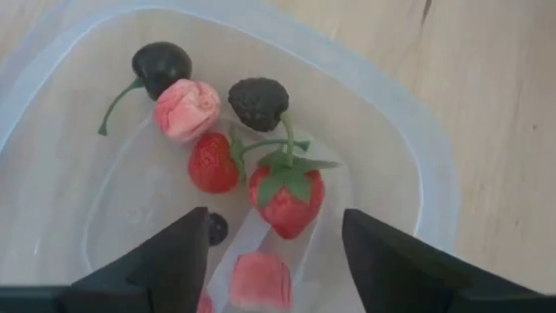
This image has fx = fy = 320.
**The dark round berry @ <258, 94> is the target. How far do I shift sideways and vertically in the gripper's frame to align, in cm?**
0.5 cm to the left and 4.0 cm up

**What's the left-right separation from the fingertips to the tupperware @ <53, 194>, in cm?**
10.8 cm to the left

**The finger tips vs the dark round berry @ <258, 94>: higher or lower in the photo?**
lower

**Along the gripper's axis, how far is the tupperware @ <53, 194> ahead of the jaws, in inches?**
2.1 in

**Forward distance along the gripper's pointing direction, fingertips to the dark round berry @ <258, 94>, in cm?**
4.3 cm

